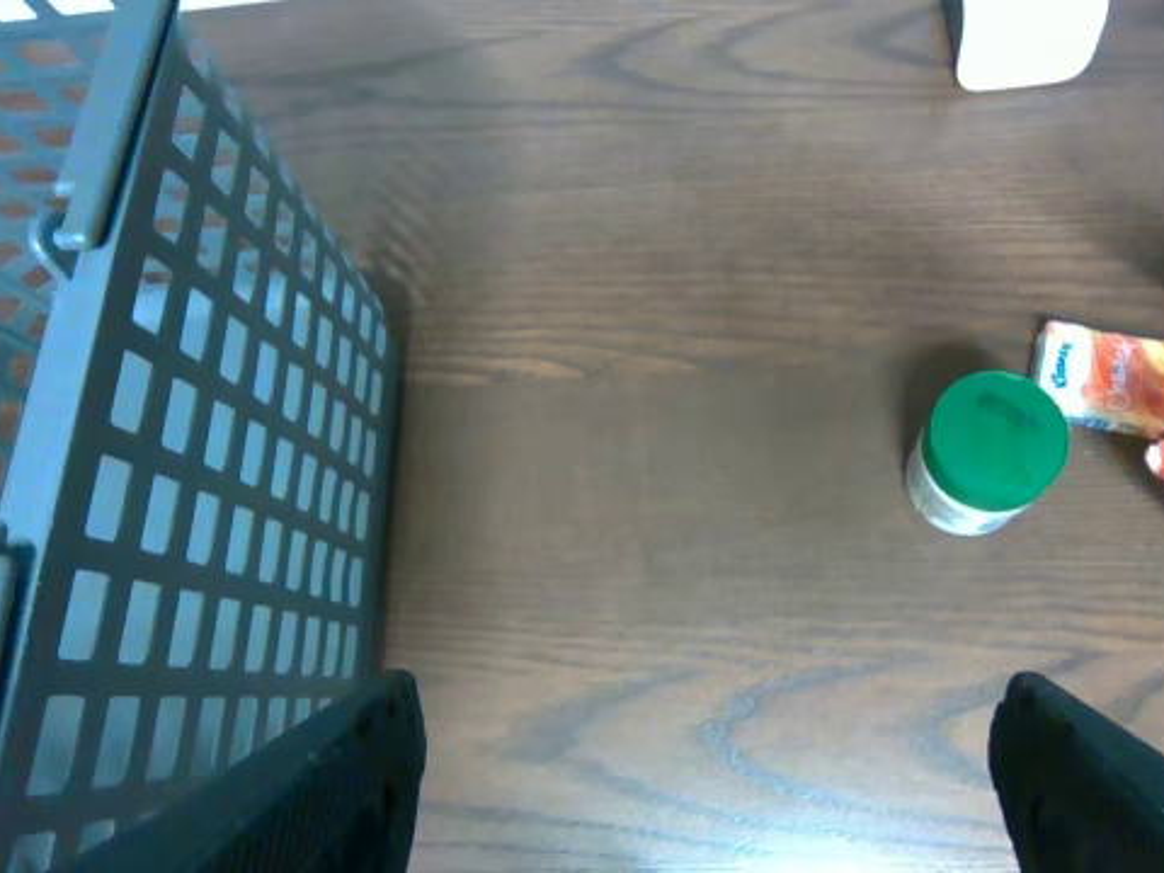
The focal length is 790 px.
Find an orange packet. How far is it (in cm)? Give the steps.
Location: (1102, 372)
Endpoints: (1096, 428), (1114, 333)
Span in pixels = √((1114 - 1096)² + (428 - 333)²) = 97 px
Physical span ≈ 5.6 cm
Depth = focal length · physical span / span in pixels = 790 · 5.6 / 97 = 45.6 cm
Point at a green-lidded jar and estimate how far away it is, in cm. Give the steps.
Location: (990, 457)
Endpoints: (923, 513), (1045, 391)
Span in pixels = √((1045 - 923)² + (513 - 391)²) = 173 px
Physical span ≈ 8.9 cm
Depth = focal length · physical span / span in pixels = 790 · 8.9 / 173 = 40.6 cm
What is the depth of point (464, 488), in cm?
48.2
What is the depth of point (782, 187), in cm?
52.6
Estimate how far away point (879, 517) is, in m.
0.45
